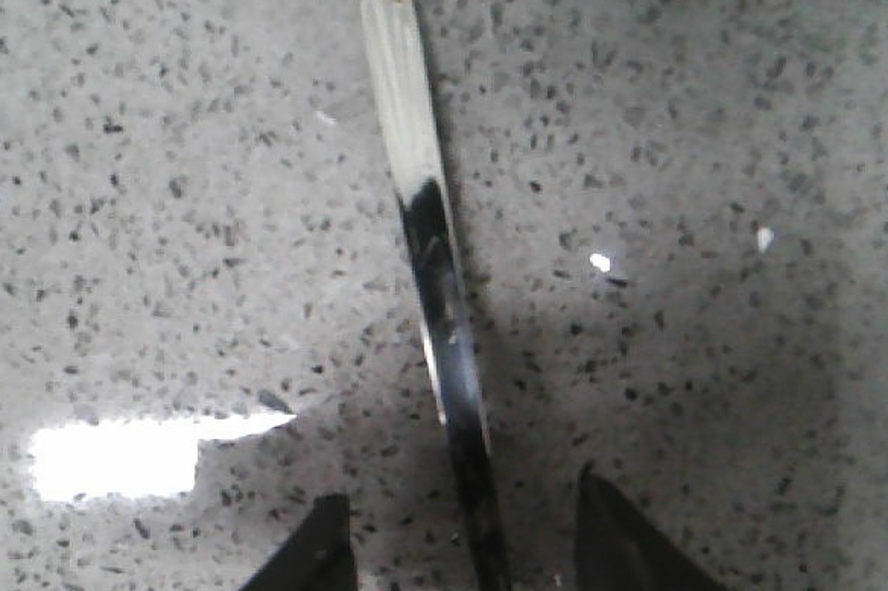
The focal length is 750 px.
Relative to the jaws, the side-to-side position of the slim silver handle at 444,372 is 5 millimetres to the left.
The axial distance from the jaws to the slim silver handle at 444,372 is 20 millimetres.
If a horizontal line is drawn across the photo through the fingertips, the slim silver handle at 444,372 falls above it.
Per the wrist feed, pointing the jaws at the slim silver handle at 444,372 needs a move up.
